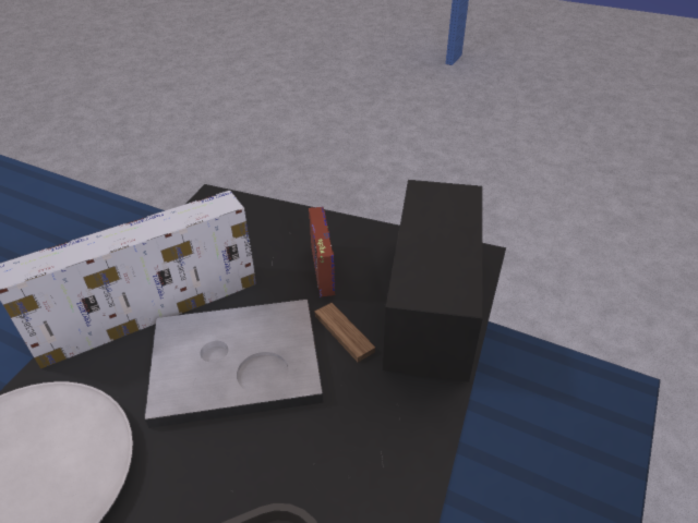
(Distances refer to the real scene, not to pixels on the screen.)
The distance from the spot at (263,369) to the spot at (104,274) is 168 millimeters.
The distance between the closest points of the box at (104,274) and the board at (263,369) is 7 millimeters.
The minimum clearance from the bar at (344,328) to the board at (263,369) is 6 millimeters.
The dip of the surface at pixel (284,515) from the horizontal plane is 87°.
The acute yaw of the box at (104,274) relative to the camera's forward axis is 59°.
